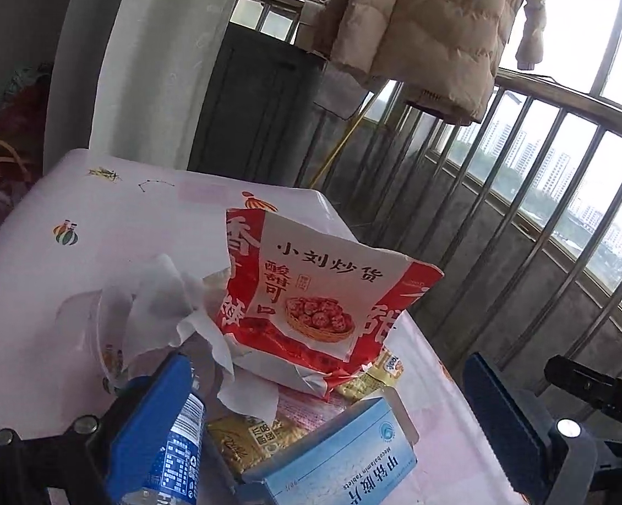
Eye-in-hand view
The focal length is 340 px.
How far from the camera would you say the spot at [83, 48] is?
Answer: approx. 61.0cm
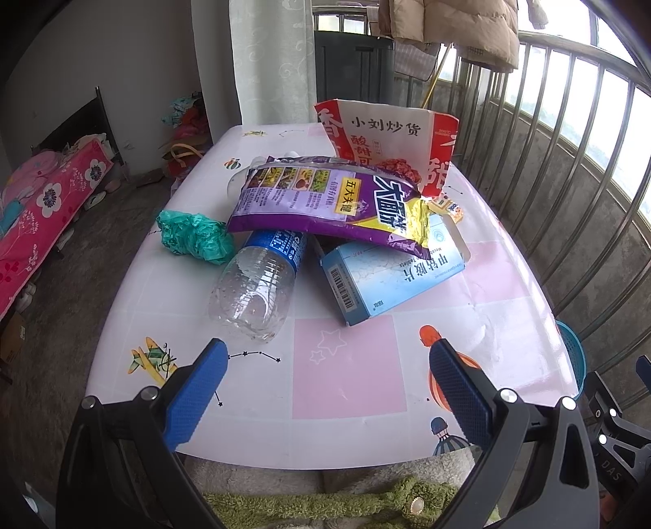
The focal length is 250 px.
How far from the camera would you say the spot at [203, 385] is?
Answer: approx. 8.3cm
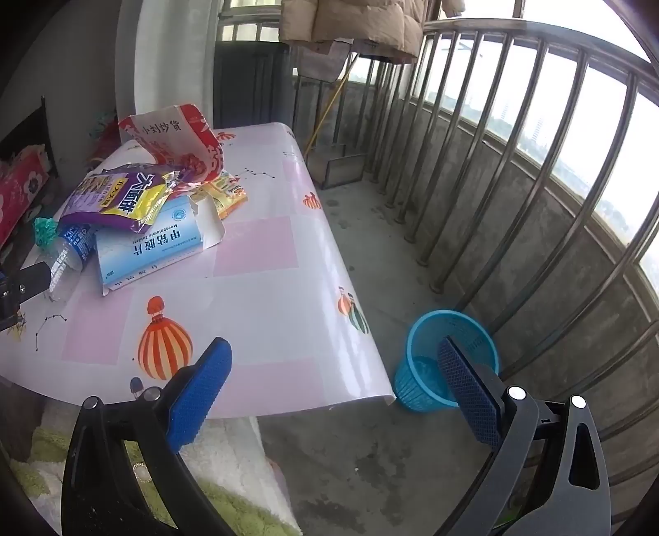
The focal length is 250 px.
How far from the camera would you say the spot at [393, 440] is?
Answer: approx. 54.3cm
